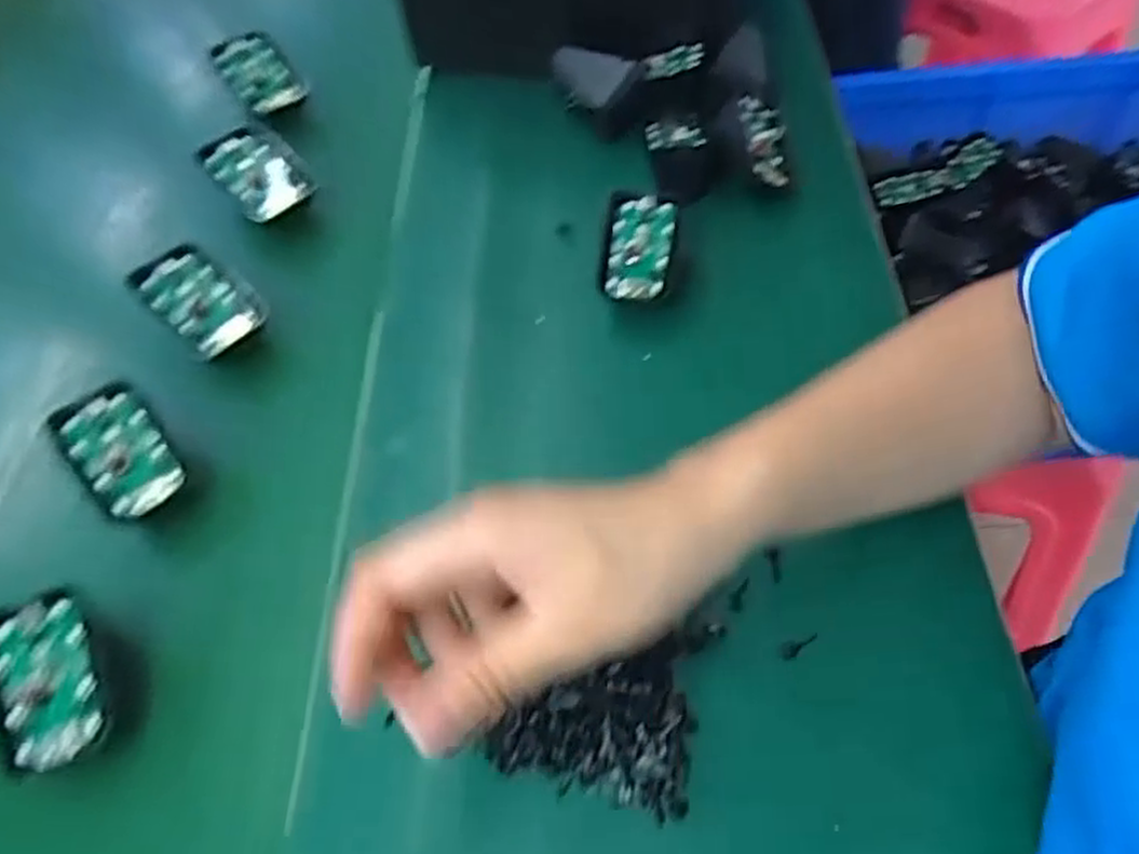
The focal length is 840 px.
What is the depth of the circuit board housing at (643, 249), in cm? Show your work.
Opposite edges: (639, 194), (639, 305)
Actual size ≈ 6.2 cm
Size in the image = 305 - 194 = 111 px
Depth = focal length * actual size / size in the image = 840 * 6.2 / 111 = 46.9 cm
